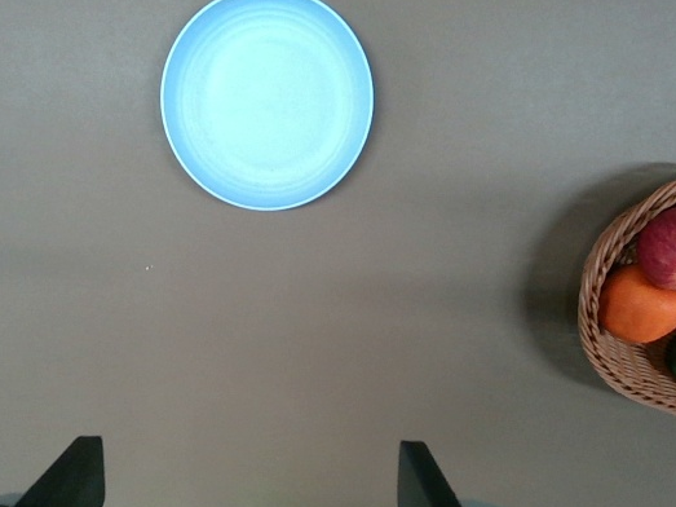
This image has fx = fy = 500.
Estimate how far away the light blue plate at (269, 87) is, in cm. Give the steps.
Actual span ≈ 19.7 cm
Edges: (162, 97), (372, 97)
Apparent span = 372 − 162 = 210 px
Depth = focal length × actual span / apparent span = 500 × 19.7 / 210 = 46.9 cm
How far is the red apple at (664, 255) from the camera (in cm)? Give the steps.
Actual span ≈ 6.6 cm
Edges: (664, 211), (664, 287)
Apparent span = 287 − 211 = 76 px
Depth = focal length × actual span / apparent span = 500 × 6.6 / 76 = 43.4 cm
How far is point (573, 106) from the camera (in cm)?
47.6
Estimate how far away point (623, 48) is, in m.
0.459
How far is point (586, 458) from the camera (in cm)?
59.1
